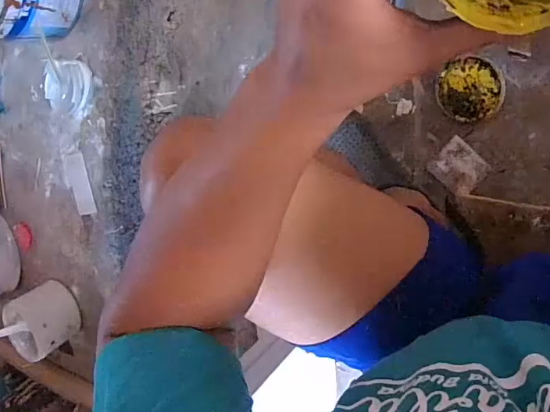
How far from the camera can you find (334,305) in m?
0.434

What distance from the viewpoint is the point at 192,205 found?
0.313 meters

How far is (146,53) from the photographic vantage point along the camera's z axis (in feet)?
1.966

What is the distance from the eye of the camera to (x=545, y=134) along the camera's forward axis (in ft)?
2.027

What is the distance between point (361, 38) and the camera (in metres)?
0.203

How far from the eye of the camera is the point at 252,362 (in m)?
0.705

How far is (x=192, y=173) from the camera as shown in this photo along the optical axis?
308 millimetres

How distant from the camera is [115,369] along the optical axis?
1.016 ft

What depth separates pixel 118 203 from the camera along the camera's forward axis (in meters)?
0.605
